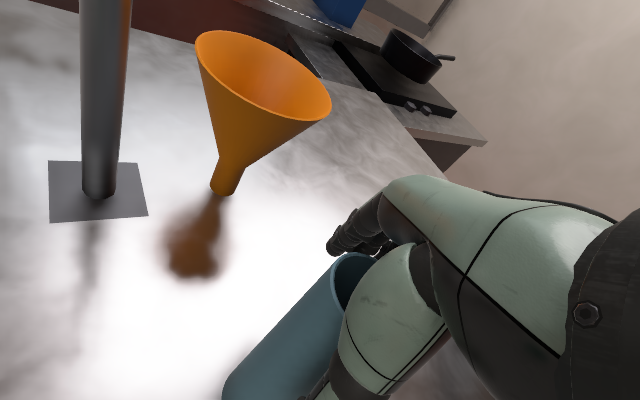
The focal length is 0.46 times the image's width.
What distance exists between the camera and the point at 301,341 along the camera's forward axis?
13.7cm

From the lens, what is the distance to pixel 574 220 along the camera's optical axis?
6.1cm

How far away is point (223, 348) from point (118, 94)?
19.4 cm

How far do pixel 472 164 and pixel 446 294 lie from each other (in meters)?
2.754

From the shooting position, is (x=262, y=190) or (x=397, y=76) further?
(x=397, y=76)

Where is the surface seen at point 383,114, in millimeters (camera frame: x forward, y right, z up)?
(721, 150, 202)

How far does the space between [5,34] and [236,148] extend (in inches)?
11.85

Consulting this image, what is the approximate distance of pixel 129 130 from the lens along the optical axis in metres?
0.323

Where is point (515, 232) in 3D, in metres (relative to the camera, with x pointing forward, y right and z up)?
(0.063, 0.040, -0.007)

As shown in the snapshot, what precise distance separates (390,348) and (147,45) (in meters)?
0.514

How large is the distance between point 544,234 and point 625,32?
2669 millimetres

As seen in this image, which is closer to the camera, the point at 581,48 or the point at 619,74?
the point at 619,74

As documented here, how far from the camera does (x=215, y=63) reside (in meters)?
0.259

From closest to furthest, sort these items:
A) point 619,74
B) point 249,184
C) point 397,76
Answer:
point 249,184 → point 397,76 → point 619,74

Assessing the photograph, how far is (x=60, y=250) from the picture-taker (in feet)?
0.725

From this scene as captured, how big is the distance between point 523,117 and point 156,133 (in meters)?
2.566

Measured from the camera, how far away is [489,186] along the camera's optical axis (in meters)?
2.423

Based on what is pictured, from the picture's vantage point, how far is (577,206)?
67 millimetres

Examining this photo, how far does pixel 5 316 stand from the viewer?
0.606 ft

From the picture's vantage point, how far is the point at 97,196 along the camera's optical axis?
0.256 meters

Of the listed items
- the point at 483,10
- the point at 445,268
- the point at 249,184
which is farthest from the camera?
the point at 483,10

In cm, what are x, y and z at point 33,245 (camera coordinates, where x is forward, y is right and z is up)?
(21.5, -20.2, -3.2)

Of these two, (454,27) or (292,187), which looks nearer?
(292,187)
